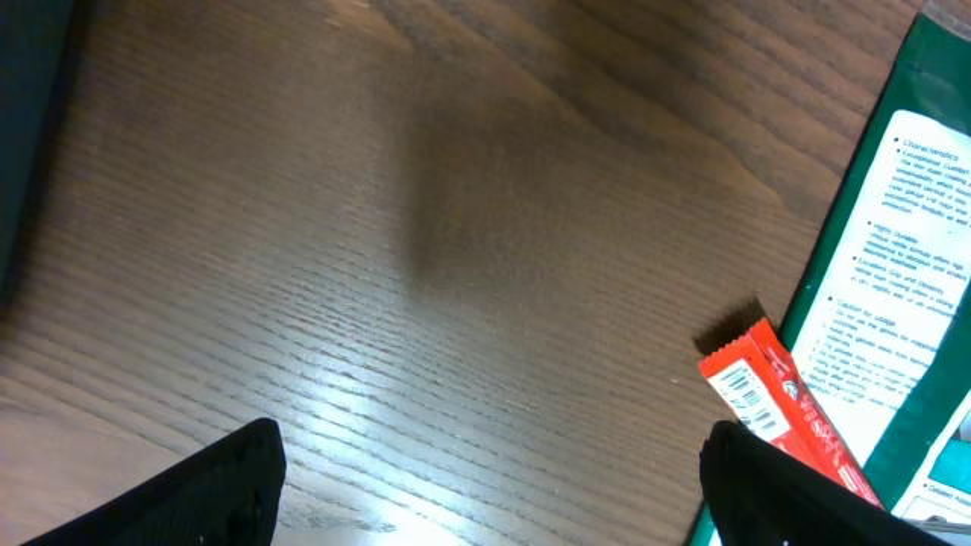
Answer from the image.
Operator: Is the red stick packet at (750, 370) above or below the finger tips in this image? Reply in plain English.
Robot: In the image, the red stick packet at (750, 370) is above the finger tips.
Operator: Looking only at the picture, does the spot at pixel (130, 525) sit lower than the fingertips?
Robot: Yes.
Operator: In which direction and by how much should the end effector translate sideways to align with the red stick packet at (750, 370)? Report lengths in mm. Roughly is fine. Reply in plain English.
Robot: About 101 millimetres to the right, I think.
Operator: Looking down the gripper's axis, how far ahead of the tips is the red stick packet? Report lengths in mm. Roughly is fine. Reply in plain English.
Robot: 83 millimetres in the pointing direction.
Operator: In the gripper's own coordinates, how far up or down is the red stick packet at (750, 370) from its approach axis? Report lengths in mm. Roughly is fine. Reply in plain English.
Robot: Move 45 millimetres down.
